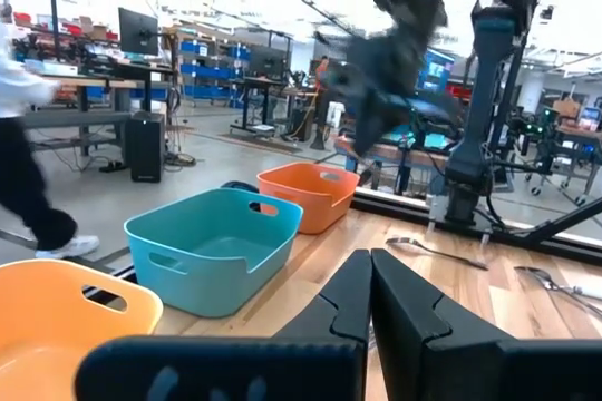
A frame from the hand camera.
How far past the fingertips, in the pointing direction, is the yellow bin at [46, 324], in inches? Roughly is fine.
Counting only the direction the gripper points, the yellow bin at [46, 324] is ahead of the jaw tips by 6 in.
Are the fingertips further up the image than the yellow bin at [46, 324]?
Yes.
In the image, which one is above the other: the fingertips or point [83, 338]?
In the image, the fingertips are above point [83, 338].
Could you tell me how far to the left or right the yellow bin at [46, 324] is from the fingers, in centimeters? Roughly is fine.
The left/right displacement of the yellow bin at [46, 324] relative to the tool tip is 25 cm to the left.
